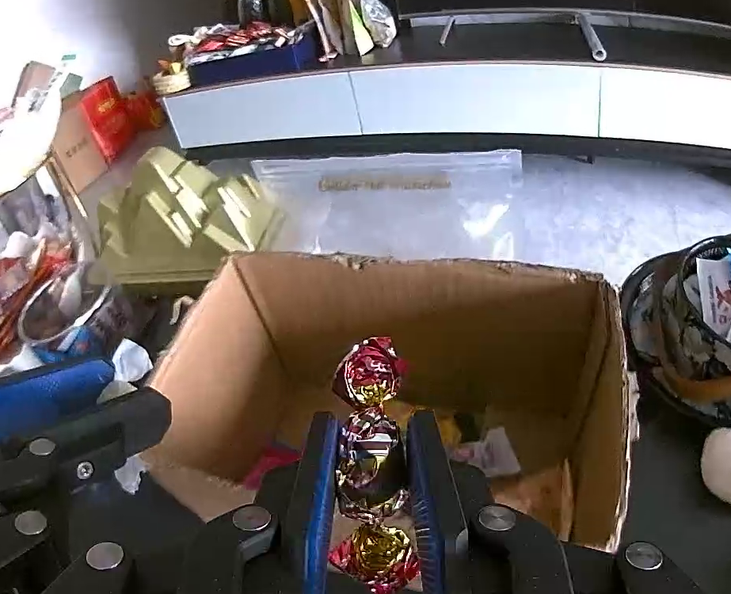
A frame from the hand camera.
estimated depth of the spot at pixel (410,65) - 114.2 centimeters
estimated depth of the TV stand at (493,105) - 115.6 centimeters
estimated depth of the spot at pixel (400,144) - 132.7 centimeters
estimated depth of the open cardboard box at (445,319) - 29.4 centimeters
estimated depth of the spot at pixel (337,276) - 29.6 centimeters
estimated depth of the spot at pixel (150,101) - 238.4 centimeters
